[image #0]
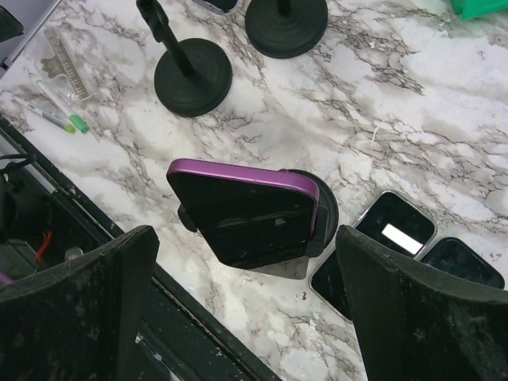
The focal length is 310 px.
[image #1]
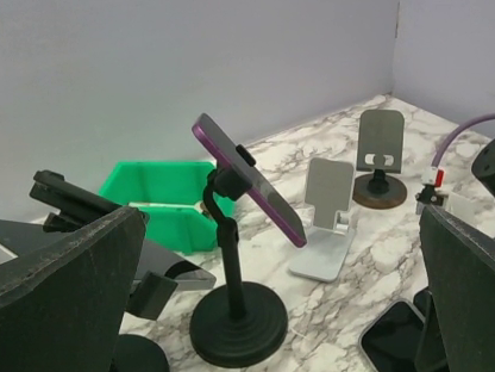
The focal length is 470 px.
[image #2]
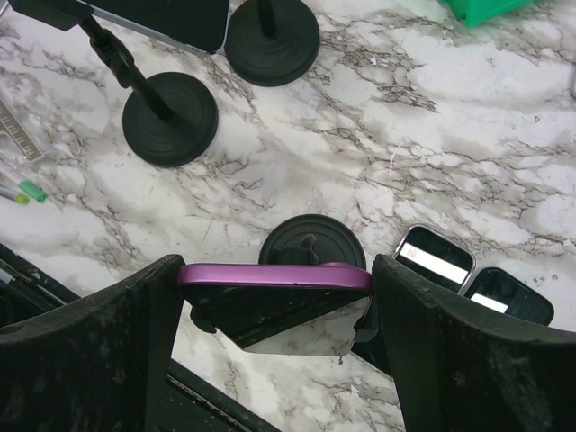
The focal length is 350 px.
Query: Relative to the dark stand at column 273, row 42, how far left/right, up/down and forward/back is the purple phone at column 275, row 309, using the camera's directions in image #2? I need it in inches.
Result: right by 1, down by 9, back by 10
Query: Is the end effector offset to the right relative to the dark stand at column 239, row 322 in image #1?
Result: Yes.
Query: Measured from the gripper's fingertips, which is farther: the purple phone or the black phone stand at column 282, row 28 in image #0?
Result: black phone stand
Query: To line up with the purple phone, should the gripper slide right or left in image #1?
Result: left
